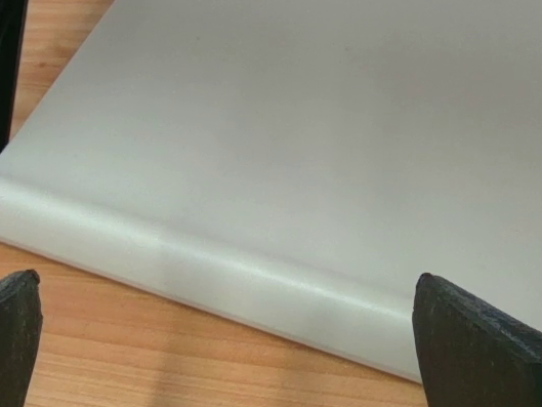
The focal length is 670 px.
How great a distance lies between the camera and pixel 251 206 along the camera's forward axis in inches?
9.53

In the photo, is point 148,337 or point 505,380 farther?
point 148,337

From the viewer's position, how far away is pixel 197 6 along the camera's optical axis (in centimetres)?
30.7

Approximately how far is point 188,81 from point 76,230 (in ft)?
0.265

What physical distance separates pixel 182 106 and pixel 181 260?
0.072 metres

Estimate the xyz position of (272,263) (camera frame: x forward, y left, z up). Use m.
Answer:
(0.227, 0.000, -0.021)

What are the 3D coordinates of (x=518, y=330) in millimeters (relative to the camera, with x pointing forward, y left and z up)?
(113, -41, -21)

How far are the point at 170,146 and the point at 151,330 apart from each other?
0.072m

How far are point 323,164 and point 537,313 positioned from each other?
0.089 metres

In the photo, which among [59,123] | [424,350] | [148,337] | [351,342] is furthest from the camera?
[59,123]

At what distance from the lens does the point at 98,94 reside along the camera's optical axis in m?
0.279

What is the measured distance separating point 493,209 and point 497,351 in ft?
0.450

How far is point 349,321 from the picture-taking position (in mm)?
219

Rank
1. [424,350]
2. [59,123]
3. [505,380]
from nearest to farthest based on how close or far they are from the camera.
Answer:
[505,380], [424,350], [59,123]

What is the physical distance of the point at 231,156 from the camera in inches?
10.07

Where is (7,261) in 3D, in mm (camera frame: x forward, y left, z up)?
(265, 108, -24)

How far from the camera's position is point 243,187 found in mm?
247

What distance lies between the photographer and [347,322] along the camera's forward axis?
0.219 m

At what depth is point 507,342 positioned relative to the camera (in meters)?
0.105

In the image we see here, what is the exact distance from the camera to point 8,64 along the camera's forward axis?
0.837 feet

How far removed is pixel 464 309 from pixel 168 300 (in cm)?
14.8

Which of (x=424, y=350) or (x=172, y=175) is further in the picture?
(x=172, y=175)

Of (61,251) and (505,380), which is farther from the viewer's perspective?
(61,251)
